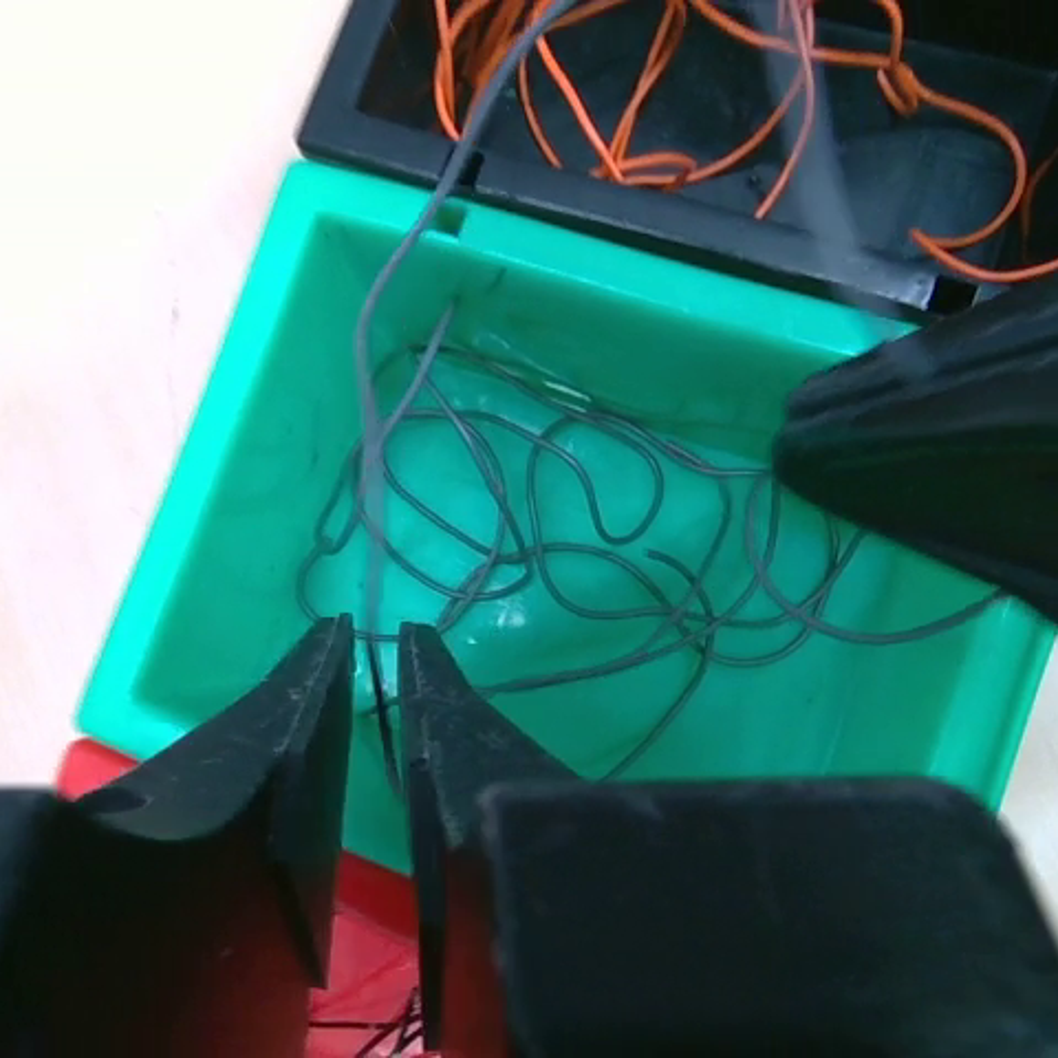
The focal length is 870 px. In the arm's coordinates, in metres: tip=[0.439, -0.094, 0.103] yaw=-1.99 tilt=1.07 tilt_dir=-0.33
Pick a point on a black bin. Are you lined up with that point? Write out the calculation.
Black bin: at (1026, 60)
Going straight down, the gripper lands at: (441, 653)
Error right in the image ≈ 0.155 m
Error up in the image ≈ 0.148 m
Image right, in the arm's axes = (cos(yaw), sin(yaw)) = (cos(-1.99), sin(-1.99)) = (-0.407, -0.913)
Image up, in the arm's axes = (-sin(yaw), cos(yaw)) = (0.913, -0.407)
Move = error right × image right + error up × image up = 0.155 × (-0.407, -0.913) + 0.148 × (0.913, -0.407) = (0.072, -0.202) m
Goal = tip + move = (0.439, -0.094) + (0.072, -0.202) = (0.511, -0.296) m
Length of the move = √(0.072² + (-0.202)²) = 0.214 m
Lined up (within 0.02 m)? 0.214 ≥ 0.02, so no
